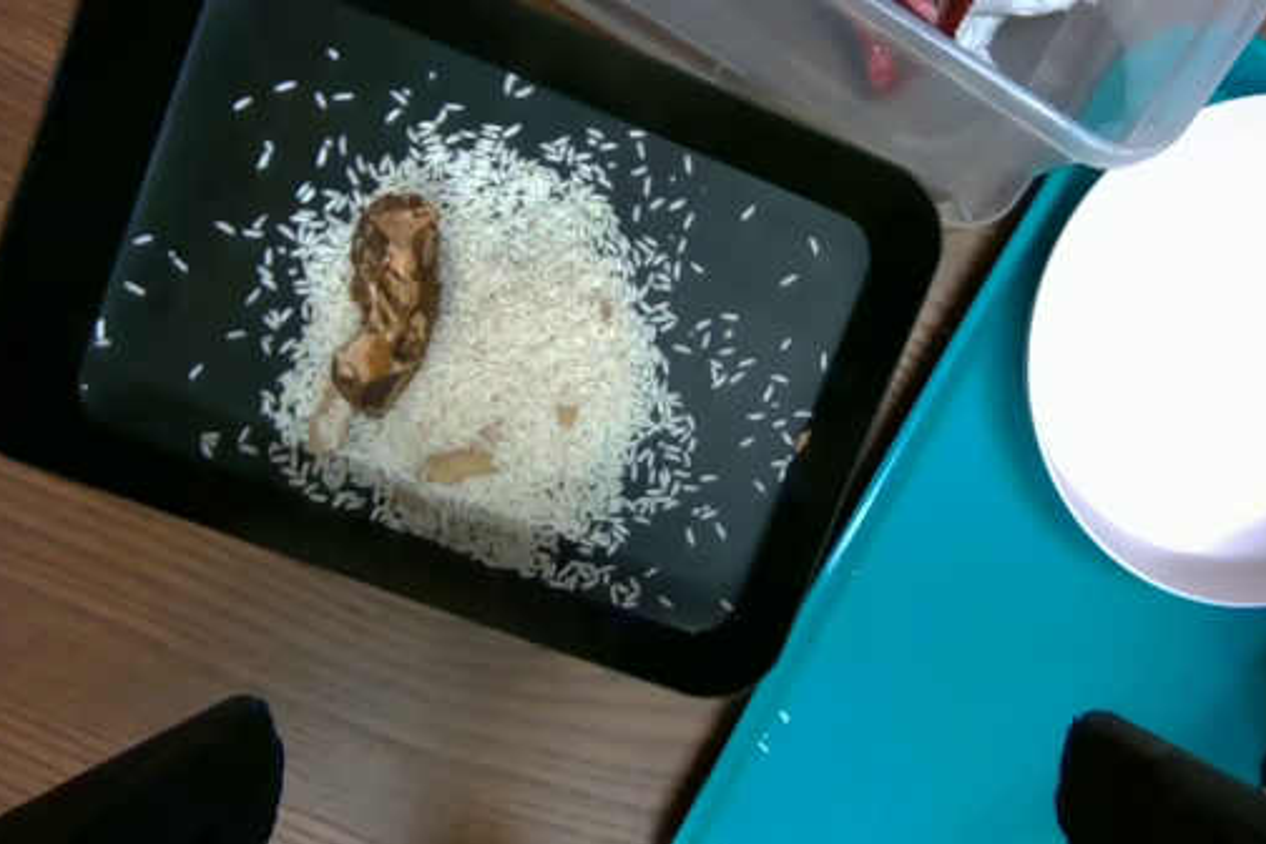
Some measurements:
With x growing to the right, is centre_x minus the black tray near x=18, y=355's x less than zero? No
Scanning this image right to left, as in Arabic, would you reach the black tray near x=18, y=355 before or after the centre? After
